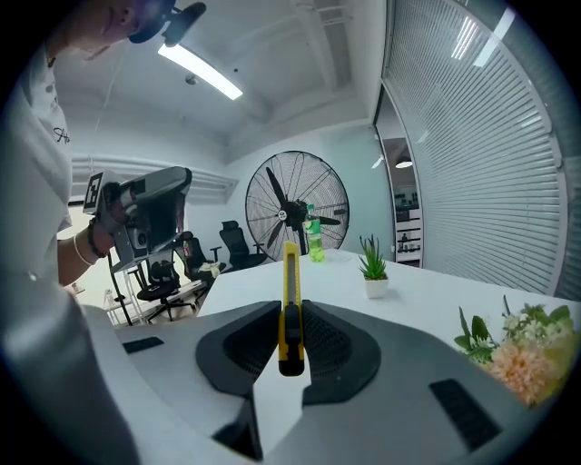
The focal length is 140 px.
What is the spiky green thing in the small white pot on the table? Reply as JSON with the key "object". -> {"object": "potted plant"}
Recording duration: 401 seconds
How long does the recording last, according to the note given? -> 401 seconds
Quick one: depth of the spot at (376, 283)? -> 24.7 cm.
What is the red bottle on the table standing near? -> The bottle is green, not red.
Depth to the floor fan @ (296, 211), please. -> 88.5 cm.
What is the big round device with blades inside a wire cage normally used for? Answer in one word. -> Cooling
What is the true 3D distance from the spot at (251, 203) to the floor fan @ (296, 211)? -> 37.3 cm.
